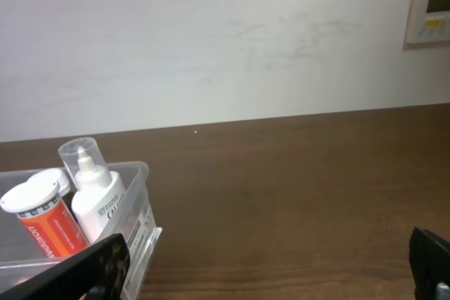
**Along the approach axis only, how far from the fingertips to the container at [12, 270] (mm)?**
68 mm

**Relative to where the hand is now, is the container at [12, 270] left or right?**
left

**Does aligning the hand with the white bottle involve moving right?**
no

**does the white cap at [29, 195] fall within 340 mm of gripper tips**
yes

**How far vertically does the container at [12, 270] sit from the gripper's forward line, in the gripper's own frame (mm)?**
down: 90 mm

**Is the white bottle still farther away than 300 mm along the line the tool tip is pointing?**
no

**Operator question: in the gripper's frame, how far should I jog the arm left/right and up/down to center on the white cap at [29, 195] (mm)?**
left: 166 mm, down: 40 mm

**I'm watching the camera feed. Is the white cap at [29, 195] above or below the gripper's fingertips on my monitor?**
above

